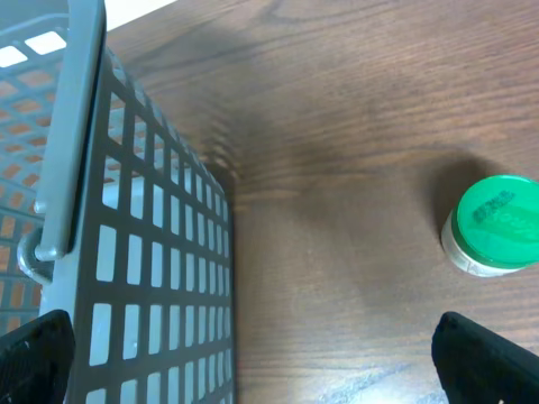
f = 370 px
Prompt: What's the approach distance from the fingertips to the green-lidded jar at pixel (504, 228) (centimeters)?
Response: 14.6

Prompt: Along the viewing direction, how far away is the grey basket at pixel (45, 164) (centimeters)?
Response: 13.4

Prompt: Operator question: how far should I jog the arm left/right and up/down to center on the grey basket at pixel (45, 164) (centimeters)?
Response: left 7.6 / up 2.6

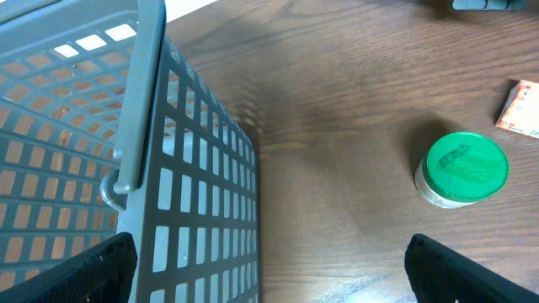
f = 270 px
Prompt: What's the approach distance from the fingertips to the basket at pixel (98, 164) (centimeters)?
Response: 28.6

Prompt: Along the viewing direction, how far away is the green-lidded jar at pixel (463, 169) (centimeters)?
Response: 25.1

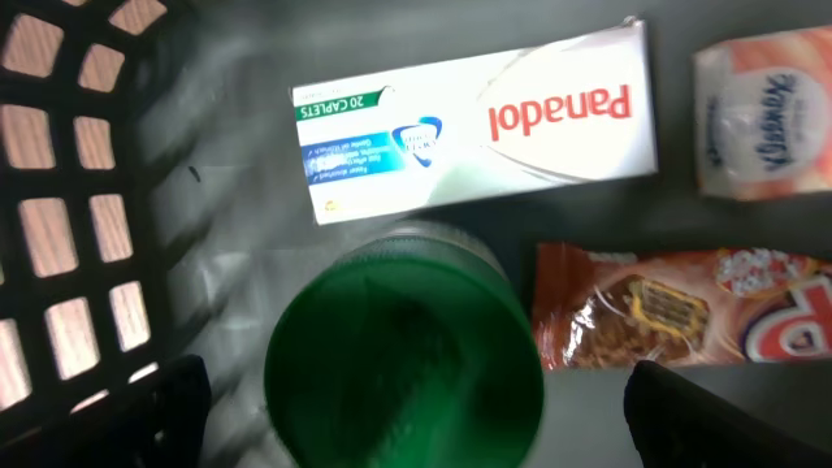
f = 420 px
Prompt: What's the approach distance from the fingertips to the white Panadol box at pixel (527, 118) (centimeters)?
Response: 7.5

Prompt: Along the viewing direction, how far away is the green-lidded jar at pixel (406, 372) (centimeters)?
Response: 9.0

